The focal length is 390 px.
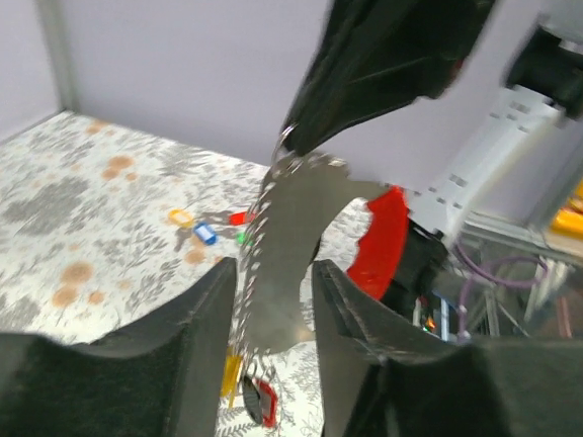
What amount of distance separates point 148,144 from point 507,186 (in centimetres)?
71.1

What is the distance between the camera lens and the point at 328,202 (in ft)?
0.656

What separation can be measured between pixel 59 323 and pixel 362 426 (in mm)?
505

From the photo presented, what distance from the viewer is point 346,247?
0.645m

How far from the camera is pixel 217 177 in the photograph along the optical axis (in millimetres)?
746

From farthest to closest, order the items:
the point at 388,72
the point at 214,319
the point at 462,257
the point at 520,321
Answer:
the point at 462,257, the point at 520,321, the point at 388,72, the point at 214,319

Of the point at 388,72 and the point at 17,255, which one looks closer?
the point at 388,72

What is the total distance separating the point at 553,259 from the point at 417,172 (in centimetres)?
28.7

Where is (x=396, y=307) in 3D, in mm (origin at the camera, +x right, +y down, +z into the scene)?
(135, 115, 512)

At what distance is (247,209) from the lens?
0.684 m

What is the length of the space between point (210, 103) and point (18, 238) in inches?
17.06

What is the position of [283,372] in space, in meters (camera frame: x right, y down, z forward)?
(-0.009, 0.181, 0.461)

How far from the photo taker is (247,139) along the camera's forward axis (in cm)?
83.8

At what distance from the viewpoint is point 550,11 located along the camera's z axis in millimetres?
370

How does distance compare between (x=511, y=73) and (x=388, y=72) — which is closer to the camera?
(x=388, y=72)

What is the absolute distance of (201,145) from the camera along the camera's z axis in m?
0.878

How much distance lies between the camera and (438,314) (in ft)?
1.859

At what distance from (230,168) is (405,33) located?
0.625 m

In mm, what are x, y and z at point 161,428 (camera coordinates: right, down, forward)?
(-21, 35, 64)

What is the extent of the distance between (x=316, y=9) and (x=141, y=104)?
439 mm

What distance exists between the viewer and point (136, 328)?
8.1 centimetres

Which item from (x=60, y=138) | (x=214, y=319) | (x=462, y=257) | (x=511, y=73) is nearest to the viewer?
(x=214, y=319)

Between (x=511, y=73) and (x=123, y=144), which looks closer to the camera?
(x=511, y=73)
